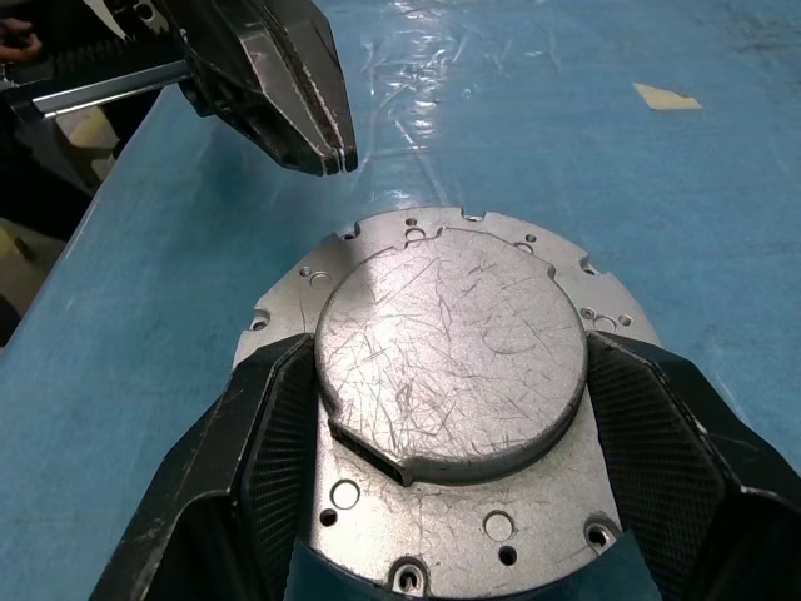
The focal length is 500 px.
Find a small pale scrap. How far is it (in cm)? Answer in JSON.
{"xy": [657, 99], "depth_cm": 25.5}
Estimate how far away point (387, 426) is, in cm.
8.7
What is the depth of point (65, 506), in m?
0.142
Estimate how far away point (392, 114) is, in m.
0.264
